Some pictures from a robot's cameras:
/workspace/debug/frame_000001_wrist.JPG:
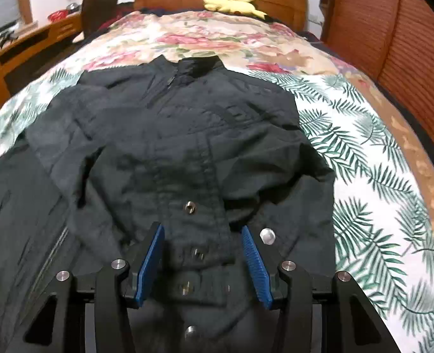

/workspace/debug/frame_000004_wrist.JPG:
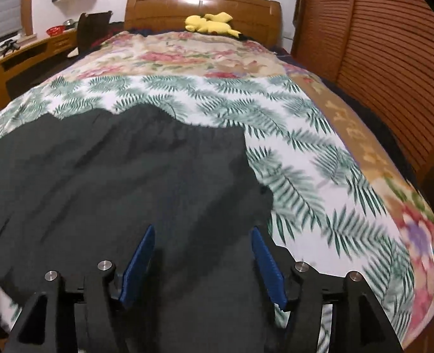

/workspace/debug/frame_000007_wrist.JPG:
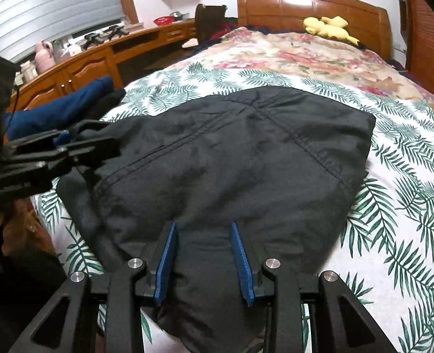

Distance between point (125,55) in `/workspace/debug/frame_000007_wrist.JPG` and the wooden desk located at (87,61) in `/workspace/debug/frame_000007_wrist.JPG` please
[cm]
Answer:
31.4 centimetres
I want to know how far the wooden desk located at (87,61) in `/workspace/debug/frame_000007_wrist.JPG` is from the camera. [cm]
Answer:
84.4 centimetres
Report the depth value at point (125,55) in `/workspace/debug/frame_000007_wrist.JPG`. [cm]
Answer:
107.9 centimetres
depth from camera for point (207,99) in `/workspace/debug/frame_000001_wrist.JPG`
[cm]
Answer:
30.2 centimetres
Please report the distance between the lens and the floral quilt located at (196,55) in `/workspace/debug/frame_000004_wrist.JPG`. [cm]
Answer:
88.8 centimetres
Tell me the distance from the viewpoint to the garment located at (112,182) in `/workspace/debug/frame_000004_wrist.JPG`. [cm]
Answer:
20.5 centimetres
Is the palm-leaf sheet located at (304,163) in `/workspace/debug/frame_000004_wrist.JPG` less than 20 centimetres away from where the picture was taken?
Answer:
Nope
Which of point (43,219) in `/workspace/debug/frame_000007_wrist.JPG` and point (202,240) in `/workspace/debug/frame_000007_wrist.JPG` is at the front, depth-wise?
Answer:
Point (202,240) in `/workspace/debug/frame_000007_wrist.JPG`
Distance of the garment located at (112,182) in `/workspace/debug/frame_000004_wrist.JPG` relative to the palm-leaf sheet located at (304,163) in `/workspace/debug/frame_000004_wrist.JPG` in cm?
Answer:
27.6 centimetres
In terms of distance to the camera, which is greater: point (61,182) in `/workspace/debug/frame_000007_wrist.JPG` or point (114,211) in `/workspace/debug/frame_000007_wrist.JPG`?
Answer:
Point (61,182) in `/workspace/debug/frame_000007_wrist.JPG`
